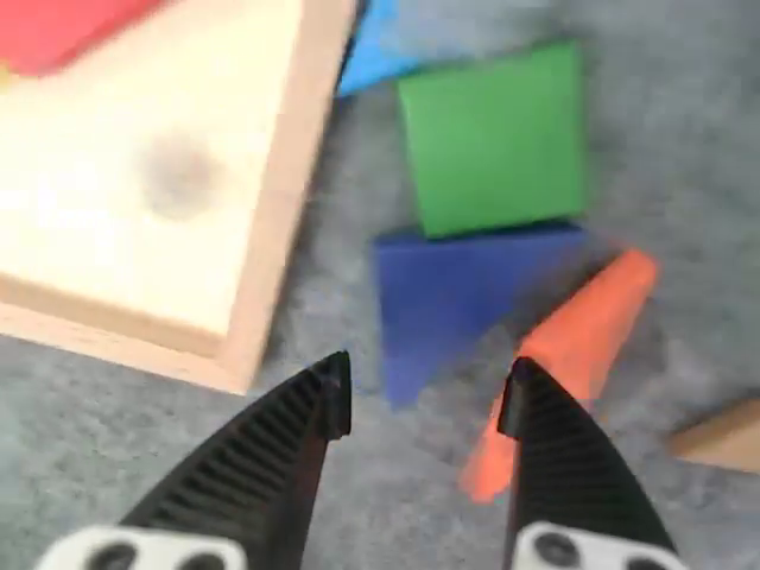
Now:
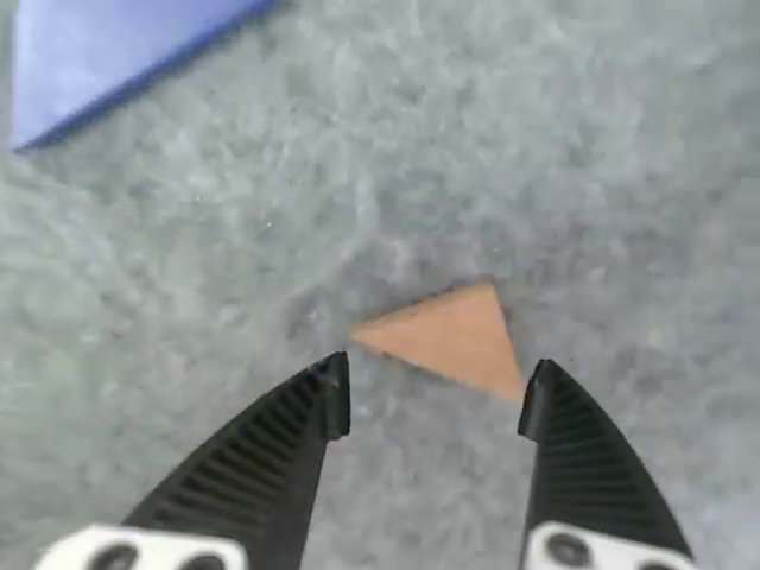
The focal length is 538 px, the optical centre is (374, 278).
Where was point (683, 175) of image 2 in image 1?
out of view
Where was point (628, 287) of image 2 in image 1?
out of view
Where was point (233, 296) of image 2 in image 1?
hidden
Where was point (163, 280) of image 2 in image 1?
hidden
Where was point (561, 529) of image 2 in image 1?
on the gripper
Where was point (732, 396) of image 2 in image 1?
out of view
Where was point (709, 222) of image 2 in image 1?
out of view
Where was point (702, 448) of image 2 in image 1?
out of view
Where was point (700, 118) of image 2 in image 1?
out of view
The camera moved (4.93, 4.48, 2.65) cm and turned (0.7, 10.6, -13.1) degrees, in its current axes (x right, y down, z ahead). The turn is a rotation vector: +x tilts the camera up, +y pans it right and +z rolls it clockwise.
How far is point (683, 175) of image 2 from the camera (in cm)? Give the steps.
In image 1: out of view, so can't triangulate
Depth by eye ≈ 12.3 cm
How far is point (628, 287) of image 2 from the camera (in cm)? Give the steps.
In image 1: out of view, so can't triangulate
Depth by eye ≈ 13.4 cm
